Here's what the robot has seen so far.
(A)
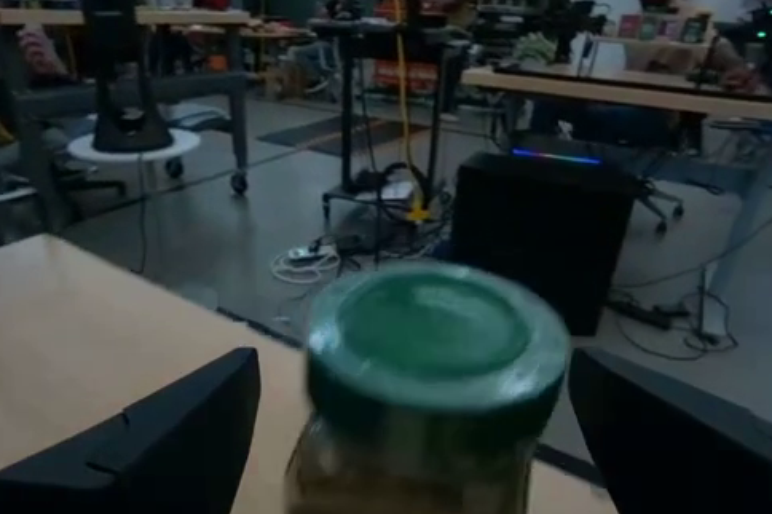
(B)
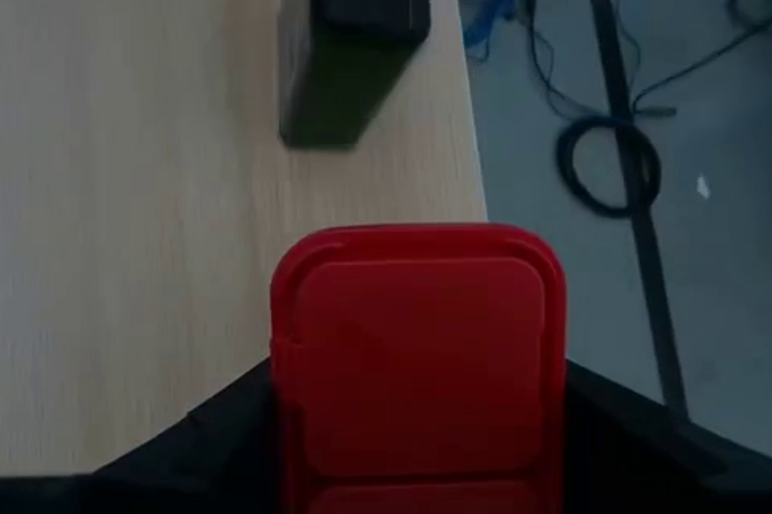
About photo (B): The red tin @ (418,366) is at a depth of 8.0 cm.
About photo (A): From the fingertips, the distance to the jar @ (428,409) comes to 3.9 cm.
